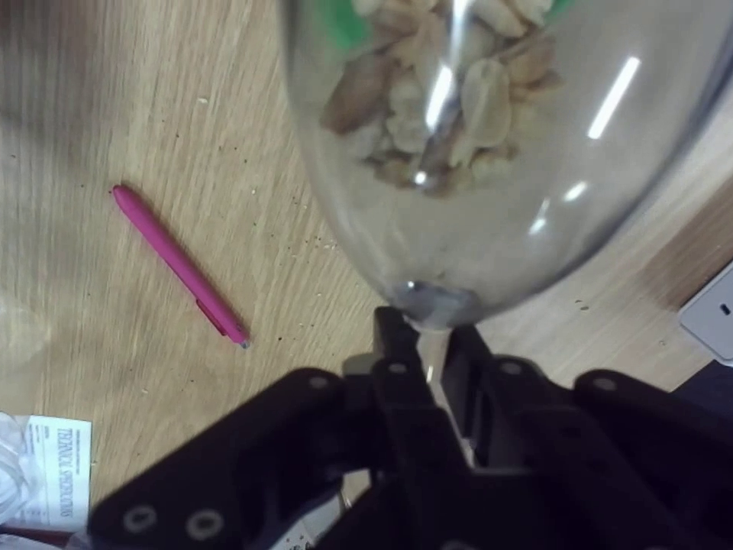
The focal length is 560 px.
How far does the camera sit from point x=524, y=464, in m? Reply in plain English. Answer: The depth is 0.105 meters.
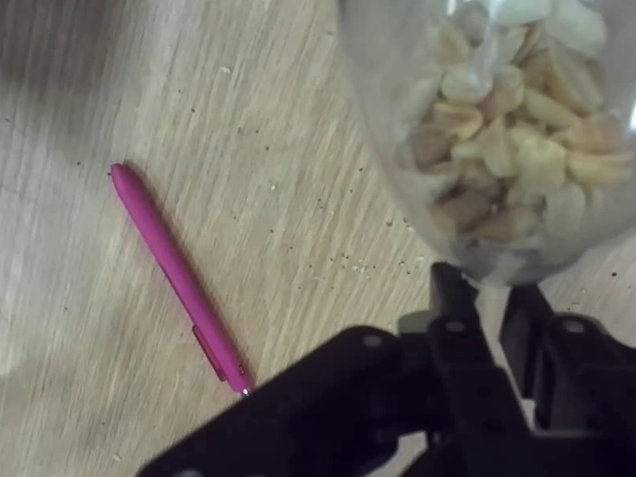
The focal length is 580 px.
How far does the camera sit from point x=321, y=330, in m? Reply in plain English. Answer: The depth is 0.323 meters.
